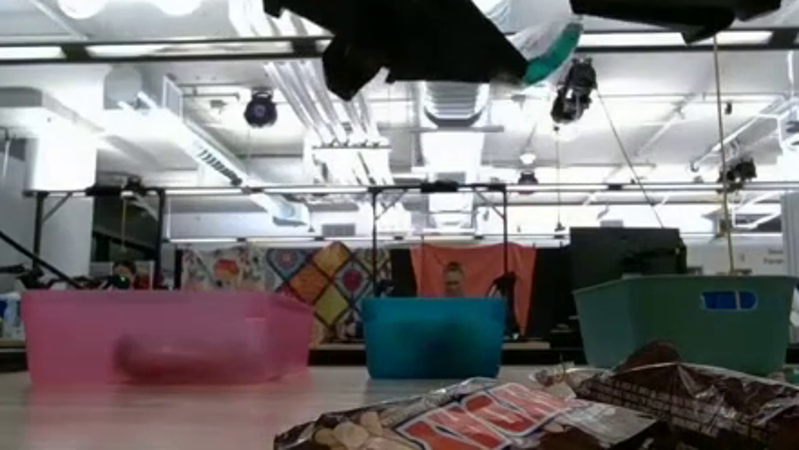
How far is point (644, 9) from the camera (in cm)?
32.6
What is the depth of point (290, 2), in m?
0.31
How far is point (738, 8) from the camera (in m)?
0.35
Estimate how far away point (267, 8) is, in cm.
32.7
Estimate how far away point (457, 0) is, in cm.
31.5
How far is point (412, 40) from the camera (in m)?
0.30
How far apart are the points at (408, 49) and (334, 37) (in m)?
0.05
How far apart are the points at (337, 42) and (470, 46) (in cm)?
7.5
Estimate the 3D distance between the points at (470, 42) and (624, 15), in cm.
9.0
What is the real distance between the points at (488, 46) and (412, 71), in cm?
4.5
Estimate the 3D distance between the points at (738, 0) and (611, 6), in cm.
8.7
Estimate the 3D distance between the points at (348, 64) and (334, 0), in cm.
7.3
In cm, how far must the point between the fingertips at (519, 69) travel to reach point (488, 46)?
2.6
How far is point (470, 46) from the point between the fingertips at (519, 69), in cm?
3.8
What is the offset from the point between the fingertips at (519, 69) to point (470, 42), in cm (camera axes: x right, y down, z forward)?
-3.0, -0.7, -2.2
